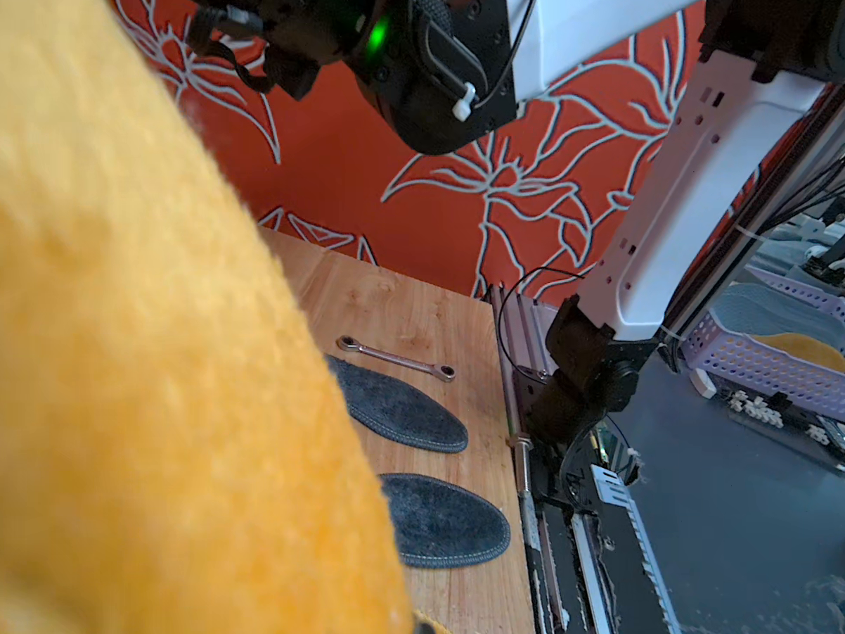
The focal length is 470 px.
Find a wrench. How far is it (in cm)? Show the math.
Position in the image: (347, 343)
Endpoints: (337, 340), (455, 376)
Size in the image = sqrt((455 - 337)^2 + (376 - 340)^2) = 123 px
Real size: about 14.4 cm
Distance from the camera = focal length * real size / size in the image = 470 * 14.4 / 123 = 55.0 cm
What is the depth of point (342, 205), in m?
0.729
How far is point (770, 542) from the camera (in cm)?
50.5
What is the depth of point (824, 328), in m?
0.810
